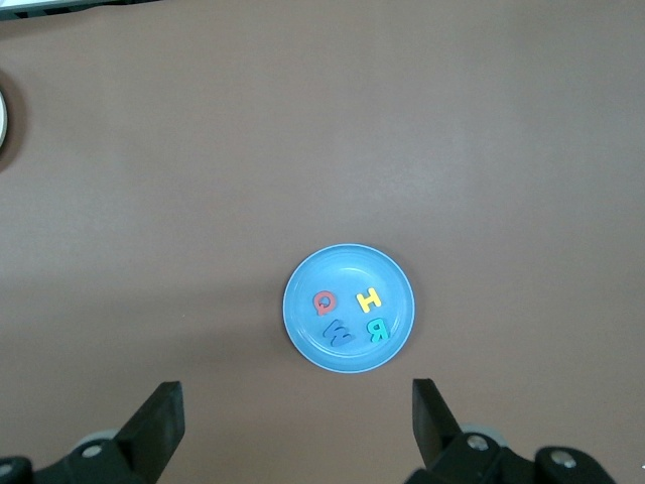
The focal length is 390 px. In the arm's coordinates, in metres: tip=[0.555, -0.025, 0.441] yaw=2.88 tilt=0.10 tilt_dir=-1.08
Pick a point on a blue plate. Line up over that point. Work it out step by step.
Blue plate: at (348, 308)
Going straight down, the gripper lands at: (334, 270)
Offset right in the image ≈ 0.020 m
Offset up in the image ≈ -0.059 m
Image right, in the arm's axes = (cos(yaw), sin(yaw)) = (cos(2.88), sin(2.88)) = (-0.966, 0.259)
Image up, in the arm's axes = (-sin(yaw), cos(yaw)) = (-0.259, -0.966)
Move = offset right · image right + offset up · image up = 0.020 · (-0.966, 0.259) + (-0.059) · (-0.259, -0.966) = (-0.004, 0.062) m
Target = tip + move = (0.555, -0.025) + (-0.004, 0.062) = (0.551, 0.037) m
Length of the move = √((-0.004)² + 0.062²) = 0.062 m
Lined up already (within 0.02 m)? 0.062 ≥ 0.02, so no
